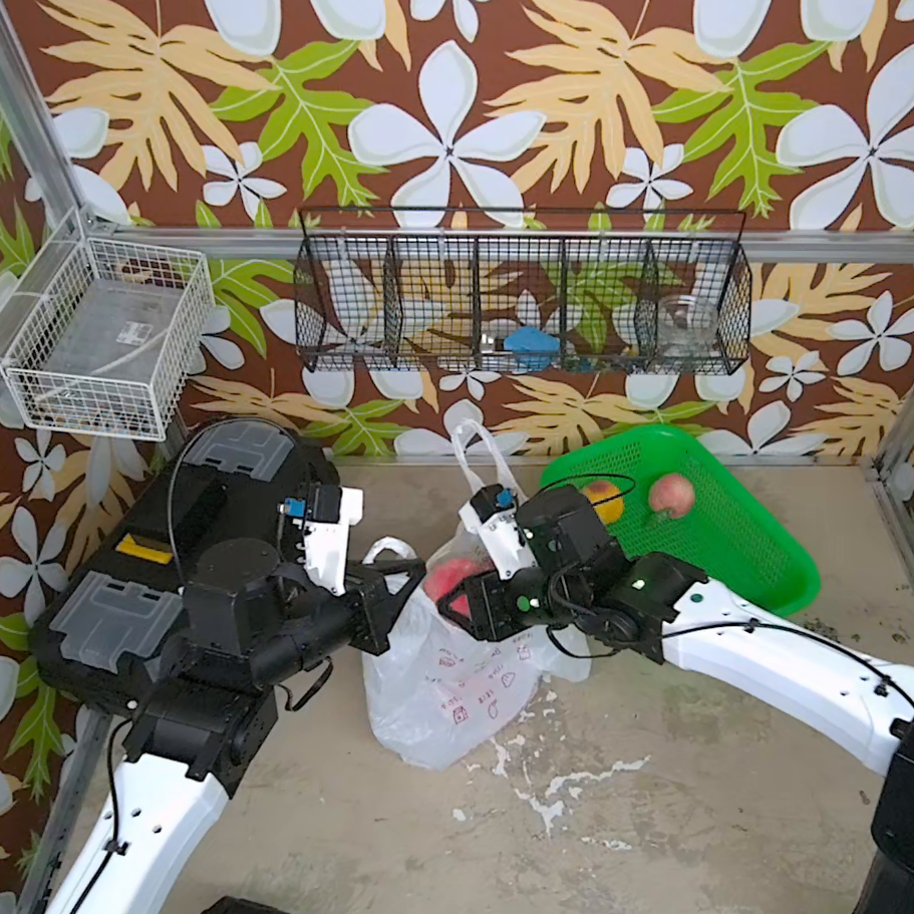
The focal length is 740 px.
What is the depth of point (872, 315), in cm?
105.6
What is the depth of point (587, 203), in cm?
92.3
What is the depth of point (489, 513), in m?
0.717
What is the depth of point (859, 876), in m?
0.824
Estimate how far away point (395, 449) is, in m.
1.269
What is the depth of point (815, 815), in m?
0.871
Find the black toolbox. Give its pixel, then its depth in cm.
(239, 477), 96.9 cm
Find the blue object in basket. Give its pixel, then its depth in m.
(532, 348), 0.962 m
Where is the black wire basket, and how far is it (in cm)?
(434, 290), 98.7 cm
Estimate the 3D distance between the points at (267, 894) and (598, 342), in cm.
84.4
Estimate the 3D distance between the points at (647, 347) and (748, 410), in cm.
30.4
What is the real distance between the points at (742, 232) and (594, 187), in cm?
19.4
